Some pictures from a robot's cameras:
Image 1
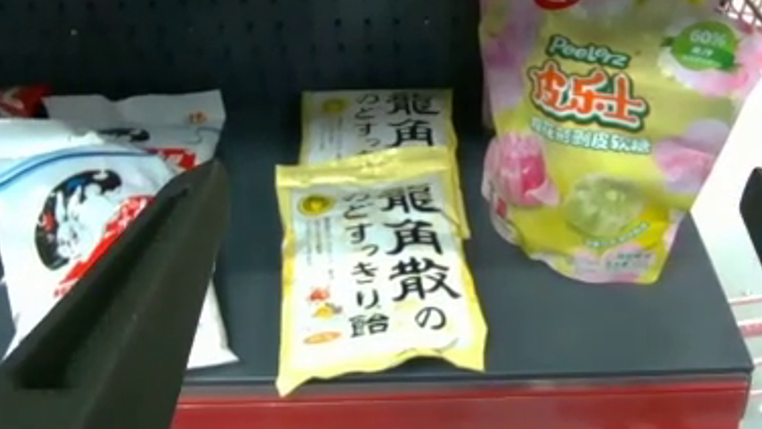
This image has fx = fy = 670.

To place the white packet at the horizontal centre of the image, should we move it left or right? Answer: right
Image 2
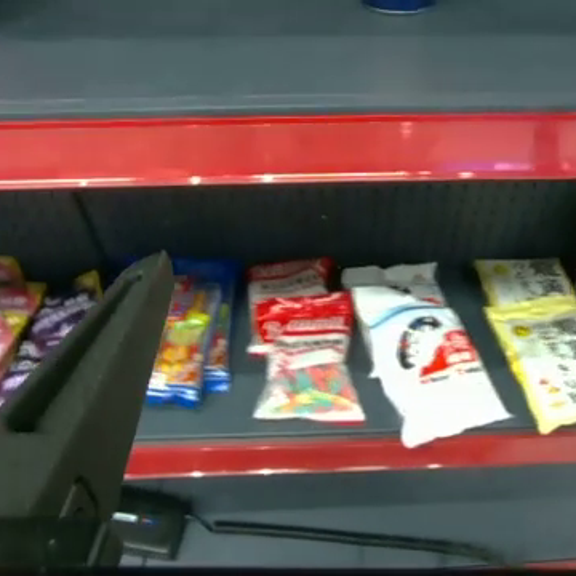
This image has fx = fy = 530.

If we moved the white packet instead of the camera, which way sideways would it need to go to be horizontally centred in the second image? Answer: left
